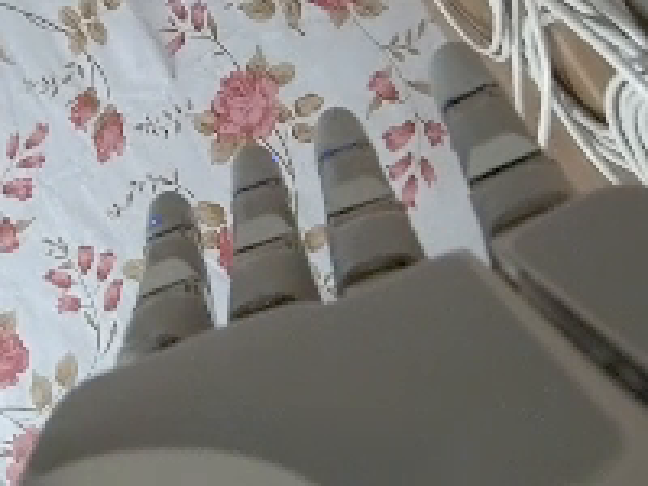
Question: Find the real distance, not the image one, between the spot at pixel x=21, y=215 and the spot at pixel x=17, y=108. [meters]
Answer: ~0.085 meters

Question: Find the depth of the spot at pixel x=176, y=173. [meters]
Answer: ~0.584 meters

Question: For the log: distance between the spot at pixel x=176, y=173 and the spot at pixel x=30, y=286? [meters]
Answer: ~0.151 meters

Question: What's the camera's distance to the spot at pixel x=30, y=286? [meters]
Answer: ~0.577 meters

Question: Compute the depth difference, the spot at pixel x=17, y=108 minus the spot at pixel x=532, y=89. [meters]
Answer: ~0.082 meters

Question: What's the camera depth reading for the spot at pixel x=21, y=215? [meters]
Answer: ~0.575 meters

